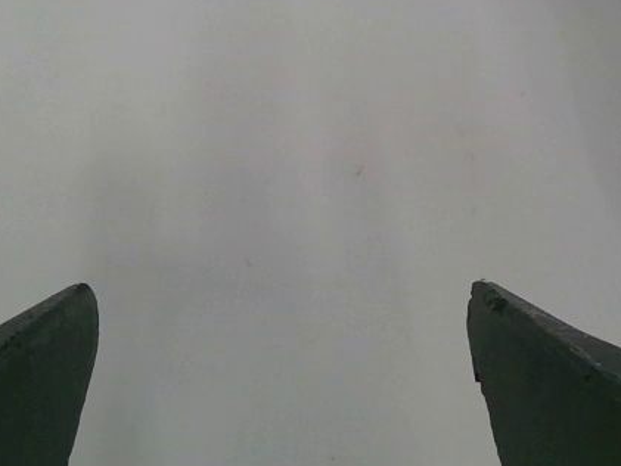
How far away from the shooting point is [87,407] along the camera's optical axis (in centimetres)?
24.6

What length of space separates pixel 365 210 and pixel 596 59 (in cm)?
20.3

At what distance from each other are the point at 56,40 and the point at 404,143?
0.22 m

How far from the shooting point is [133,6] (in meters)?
0.40

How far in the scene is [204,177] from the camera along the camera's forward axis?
0.32 metres

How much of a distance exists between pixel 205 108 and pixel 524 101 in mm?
186

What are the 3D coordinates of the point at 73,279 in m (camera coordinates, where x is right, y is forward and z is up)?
(-0.107, 0.280, -0.021)

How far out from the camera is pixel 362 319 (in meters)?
0.28

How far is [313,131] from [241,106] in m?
0.04

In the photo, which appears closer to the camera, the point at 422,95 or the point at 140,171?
the point at 140,171

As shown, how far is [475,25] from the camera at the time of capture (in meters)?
0.42

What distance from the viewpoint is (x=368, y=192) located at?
1.063ft

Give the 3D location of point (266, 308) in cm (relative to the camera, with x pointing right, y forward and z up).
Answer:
(-2.0, 27.9, -3.3)

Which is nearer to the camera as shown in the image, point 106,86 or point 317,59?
point 106,86

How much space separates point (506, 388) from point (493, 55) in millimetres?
318

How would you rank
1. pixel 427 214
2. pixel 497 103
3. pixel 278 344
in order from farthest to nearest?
1. pixel 497 103
2. pixel 427 214
3. pixel 278 344

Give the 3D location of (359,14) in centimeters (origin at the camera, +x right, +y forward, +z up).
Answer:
(3.2, 41.6, 14.5)

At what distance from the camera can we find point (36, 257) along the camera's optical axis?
0.937 ft

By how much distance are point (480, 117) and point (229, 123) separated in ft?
0.47

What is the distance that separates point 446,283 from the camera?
0.29 metres

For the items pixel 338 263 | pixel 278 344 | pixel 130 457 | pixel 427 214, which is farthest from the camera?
pixel 427 214

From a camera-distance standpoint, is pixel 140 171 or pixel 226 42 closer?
pixel 140 171

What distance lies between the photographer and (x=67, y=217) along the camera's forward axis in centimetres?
30.1
